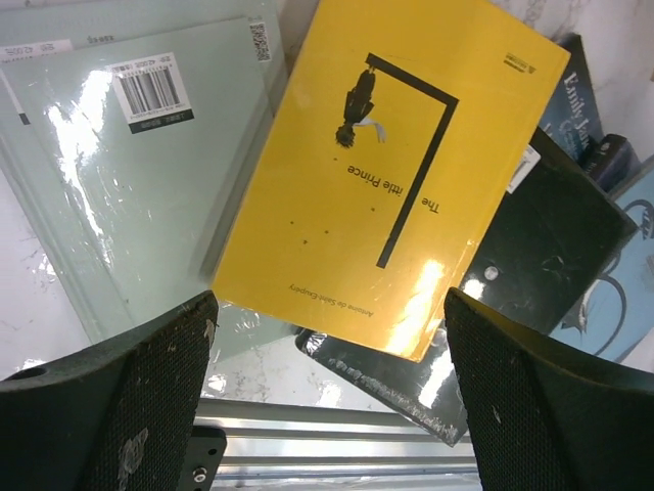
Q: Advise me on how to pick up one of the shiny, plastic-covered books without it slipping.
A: Grip it firmly by opposite edges.
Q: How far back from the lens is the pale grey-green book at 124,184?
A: 214 millimetres
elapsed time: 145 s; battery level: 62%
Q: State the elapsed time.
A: 145 s
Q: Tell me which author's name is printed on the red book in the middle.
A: The book is yellow, not red; it names Antoine de Saint-Exupéry.
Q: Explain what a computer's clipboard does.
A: It temporarily holds copied or cut data so that it can be pasted elsewhere.
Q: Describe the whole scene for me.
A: Several books lie overlapping on a pale, marbled-looking surface, seen from above between two dark gripper fingers. A bright cover sits in the middle, with pale grey-green ones to the left and dark and light blue ones to the right. Metal rails run along the bottom.
